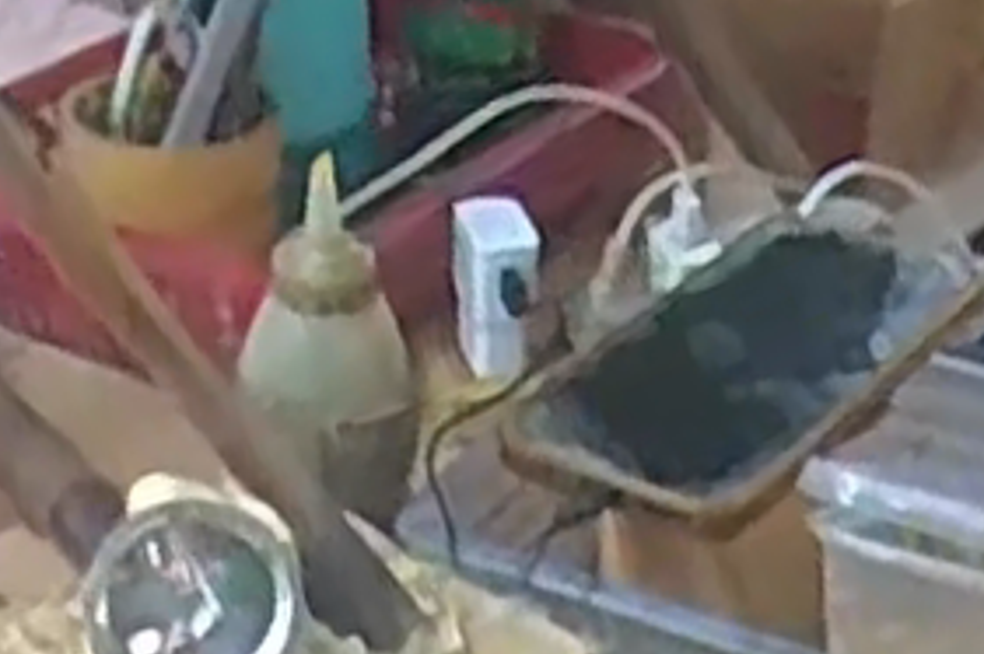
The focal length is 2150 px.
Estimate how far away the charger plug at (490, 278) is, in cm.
71.9
